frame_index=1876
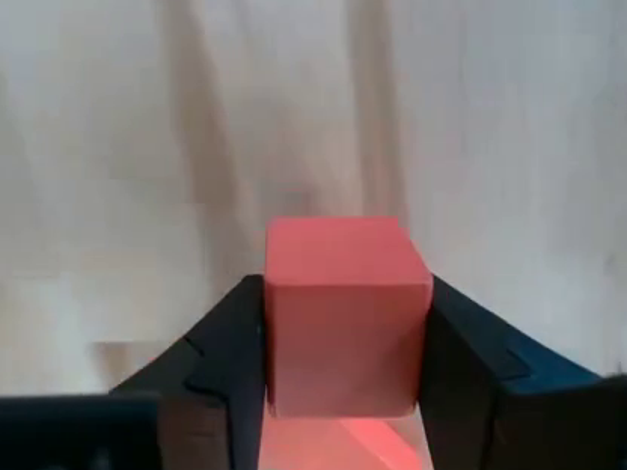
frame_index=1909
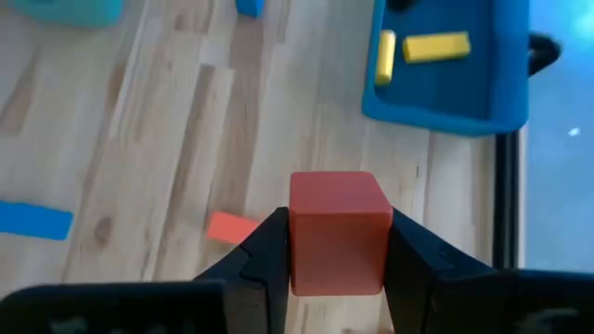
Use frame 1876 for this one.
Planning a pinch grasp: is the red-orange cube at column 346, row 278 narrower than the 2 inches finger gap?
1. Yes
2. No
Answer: 1
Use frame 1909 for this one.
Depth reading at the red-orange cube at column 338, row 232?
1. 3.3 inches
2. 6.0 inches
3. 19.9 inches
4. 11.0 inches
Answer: 1
